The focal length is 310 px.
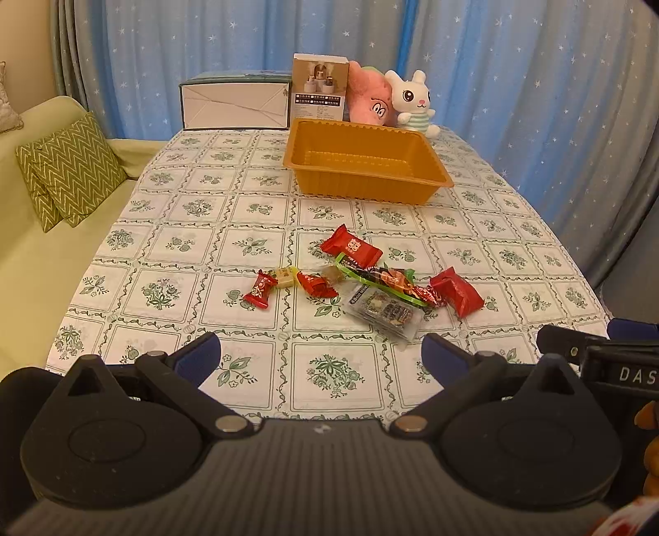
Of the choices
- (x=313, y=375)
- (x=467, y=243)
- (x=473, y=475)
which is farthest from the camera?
(x=467, y=243)

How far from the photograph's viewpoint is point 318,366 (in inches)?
11.35

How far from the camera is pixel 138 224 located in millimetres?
413

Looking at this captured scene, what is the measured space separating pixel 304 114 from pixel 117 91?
3.328 ft

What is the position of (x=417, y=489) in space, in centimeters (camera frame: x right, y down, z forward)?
(1.7, 4.0, 4.1)

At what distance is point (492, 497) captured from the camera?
0.112 feet

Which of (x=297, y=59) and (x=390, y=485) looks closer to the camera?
(x=390, y=485)

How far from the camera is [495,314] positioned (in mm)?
350

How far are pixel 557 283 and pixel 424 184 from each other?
0.928ft

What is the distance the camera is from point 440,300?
1.146 ft

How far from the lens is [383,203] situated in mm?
508

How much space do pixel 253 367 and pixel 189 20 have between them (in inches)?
46.51

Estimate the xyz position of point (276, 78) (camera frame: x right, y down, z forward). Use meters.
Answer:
(-0.110, -0.443, 0.650)

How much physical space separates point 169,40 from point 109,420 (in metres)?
1.31

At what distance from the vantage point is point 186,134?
666mm

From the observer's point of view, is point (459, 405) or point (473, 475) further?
point (459, 405)

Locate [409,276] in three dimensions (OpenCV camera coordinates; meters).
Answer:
(0.107, 0.019, 0.367)

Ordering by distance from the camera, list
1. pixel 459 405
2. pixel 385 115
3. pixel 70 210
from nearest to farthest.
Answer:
pixel 459 405
pixel 385 115
pixel 70 210

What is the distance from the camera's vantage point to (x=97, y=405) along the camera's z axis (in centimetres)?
5.4

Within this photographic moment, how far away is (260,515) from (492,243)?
1.705 feet

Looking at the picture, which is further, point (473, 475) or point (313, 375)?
point (313, 375)

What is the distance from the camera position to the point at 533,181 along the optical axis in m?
0.97

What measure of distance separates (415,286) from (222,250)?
0.25 metres
